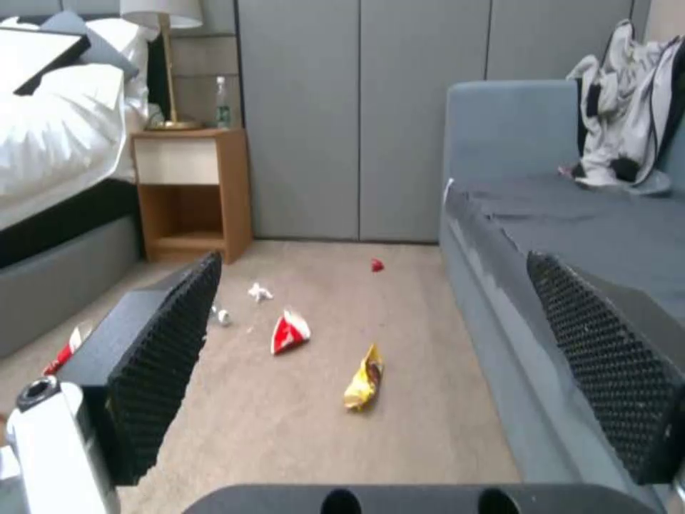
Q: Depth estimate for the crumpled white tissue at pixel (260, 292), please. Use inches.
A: I'd estimate 48.6 in.
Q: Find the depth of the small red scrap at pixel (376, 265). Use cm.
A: Depth: 140.4 cm.
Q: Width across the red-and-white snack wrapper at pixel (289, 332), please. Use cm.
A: Just about 10.5 cm.
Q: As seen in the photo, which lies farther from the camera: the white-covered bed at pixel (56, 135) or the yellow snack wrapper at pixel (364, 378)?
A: Probably the white-covered bed.
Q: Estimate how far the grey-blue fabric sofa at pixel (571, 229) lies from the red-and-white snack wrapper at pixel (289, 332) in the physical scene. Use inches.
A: It's about 28.4 in.
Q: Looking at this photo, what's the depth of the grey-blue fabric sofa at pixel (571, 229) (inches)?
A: It's about 29.8 in away.
